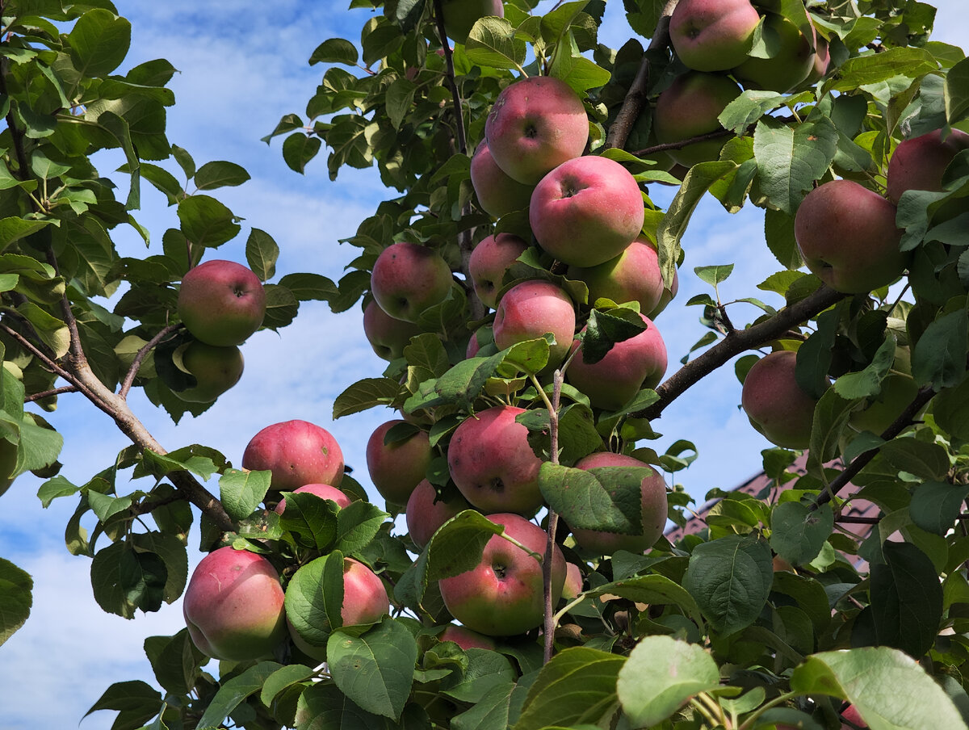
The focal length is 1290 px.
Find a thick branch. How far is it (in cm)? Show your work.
Pixel: (740, 346)
Edges: (635, 414), (833, 290)
Size in the image = sqrt((833 - 635)^2 + (414 - 290)^2) = 234 px
Real size ≈ 16.8 cm
Depth = focal length * real size / size in the image = 1290 * 16.8 / 234 = 92.6 cm
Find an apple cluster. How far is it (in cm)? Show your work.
Pixel: (216, 325)
Edges: (199, 402), (229, 261)
Size in the image = sqrt((229 - 199)^2 + (402 - 261)^2) = 144 px
Real size ≈ 12.6 cm
Depth = focal length * real size / size in the image = 1290 * 12.6 / 144 = 112.9 cm
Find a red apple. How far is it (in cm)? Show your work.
Pixel: (505, 581)
Edges: (468, 627), (544, 532)
Size in the image = sqrt((544 - 468)^2 + (627 - 532)^2) = 122 px
Real size ≈ 8.0 cm
Depth = focal length * real size / size in the image = 1290 * 8.0 / 122 = 84.6 cm
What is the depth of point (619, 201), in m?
0.896
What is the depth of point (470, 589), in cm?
83.8
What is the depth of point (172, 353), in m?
1.130
